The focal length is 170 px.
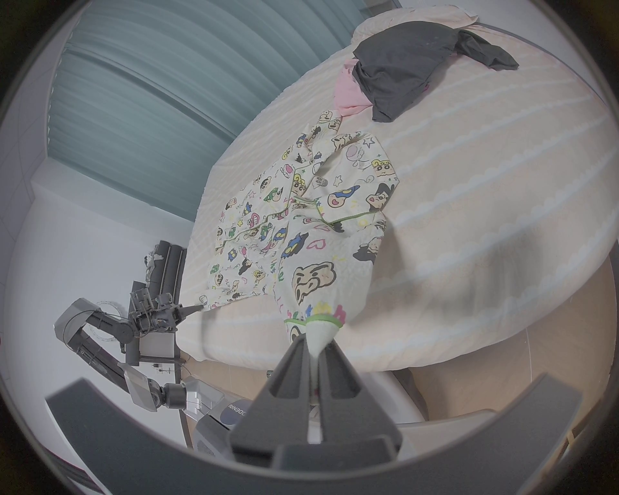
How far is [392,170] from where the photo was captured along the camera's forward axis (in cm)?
23.2

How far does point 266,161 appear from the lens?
545mm

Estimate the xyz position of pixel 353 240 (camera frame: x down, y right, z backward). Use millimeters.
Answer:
(-6, 43, -159)

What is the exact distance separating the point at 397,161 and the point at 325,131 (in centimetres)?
20.1

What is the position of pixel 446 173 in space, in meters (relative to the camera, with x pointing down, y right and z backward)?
(-0.103, 0.192, -0.181)

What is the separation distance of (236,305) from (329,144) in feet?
1.351

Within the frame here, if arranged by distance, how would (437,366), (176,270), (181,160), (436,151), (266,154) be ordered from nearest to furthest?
(436,151)
(437,366)
(266,154)
(181,160)
(176,270)

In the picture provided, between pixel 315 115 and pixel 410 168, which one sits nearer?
pixel 410 168

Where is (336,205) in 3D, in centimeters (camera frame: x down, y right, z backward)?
(-6.6, 4.2, -25.3)

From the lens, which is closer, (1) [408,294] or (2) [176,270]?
(1) [408,294]

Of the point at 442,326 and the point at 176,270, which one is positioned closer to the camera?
the point at 442,326

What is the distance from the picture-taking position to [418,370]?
41.1 centimetres

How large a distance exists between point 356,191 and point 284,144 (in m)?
0.401

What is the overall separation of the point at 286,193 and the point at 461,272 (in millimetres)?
353

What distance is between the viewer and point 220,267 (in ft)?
1.568

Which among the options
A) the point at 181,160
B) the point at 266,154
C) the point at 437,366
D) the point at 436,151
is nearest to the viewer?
the point at 436,151

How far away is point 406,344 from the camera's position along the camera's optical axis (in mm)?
159

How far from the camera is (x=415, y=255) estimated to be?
0.183 metres

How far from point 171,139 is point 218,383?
2.262 meters

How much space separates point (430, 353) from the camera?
14.7 centimetres

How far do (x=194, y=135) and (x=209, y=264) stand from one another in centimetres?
151.0

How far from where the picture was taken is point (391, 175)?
232 mm

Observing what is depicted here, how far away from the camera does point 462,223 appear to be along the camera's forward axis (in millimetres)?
156
